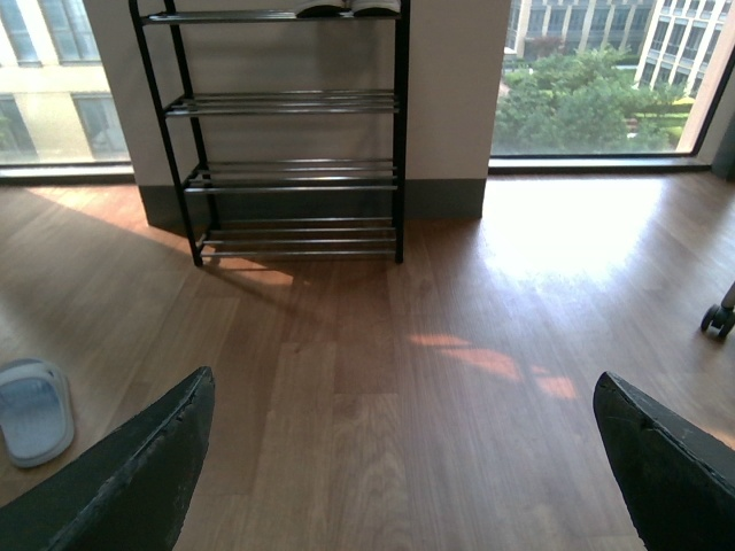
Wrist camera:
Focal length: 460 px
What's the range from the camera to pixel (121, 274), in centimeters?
106.9

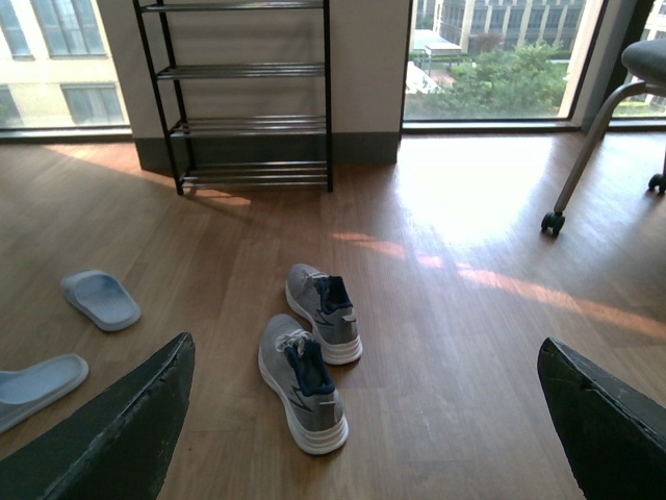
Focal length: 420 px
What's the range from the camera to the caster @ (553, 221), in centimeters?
111.9

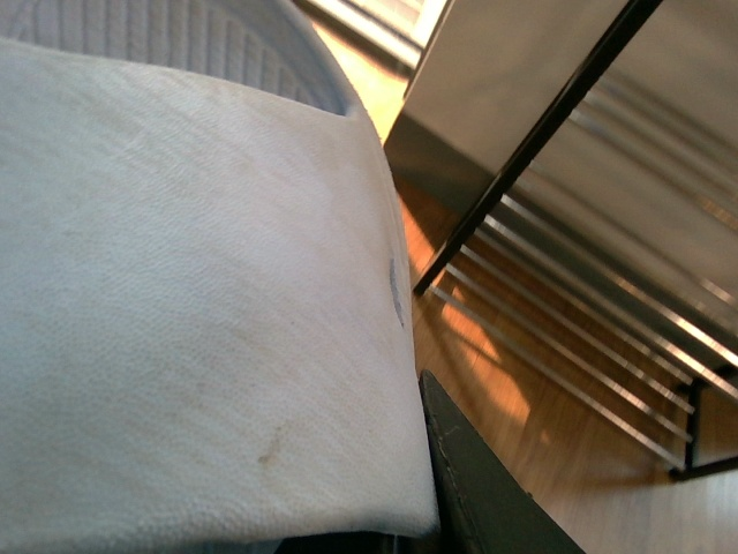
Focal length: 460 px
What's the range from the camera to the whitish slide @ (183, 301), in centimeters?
5.6

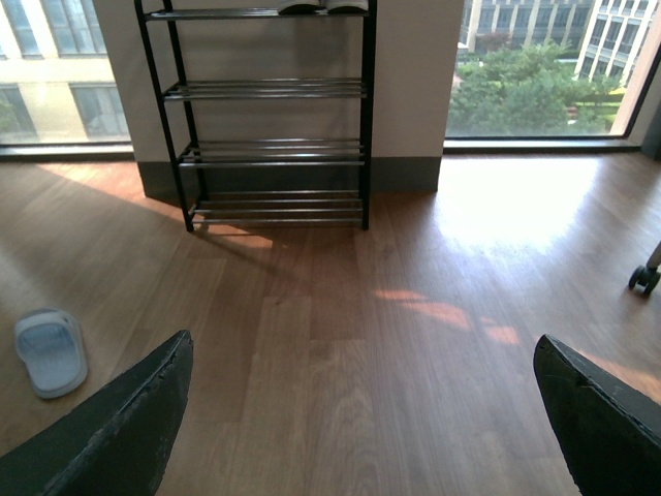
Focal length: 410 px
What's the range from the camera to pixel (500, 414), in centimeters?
64.8

